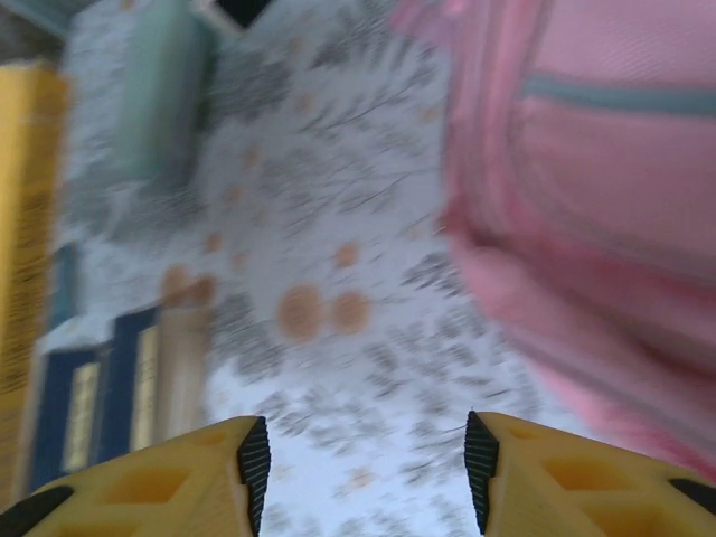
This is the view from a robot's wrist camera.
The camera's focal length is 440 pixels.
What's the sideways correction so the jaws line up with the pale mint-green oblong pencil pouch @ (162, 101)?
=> For the pale mint-green oblong pencil pouch @ (162, 101): 6.6 inches to the left.
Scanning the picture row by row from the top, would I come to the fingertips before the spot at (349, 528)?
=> Yes.
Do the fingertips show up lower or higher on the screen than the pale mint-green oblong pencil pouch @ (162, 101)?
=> The fingertips are lower in the photo.
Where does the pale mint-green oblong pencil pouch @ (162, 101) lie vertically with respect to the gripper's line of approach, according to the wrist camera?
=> Moving 1.7 inches up aligns it.
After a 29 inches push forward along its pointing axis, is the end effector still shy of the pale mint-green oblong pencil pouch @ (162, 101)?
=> no
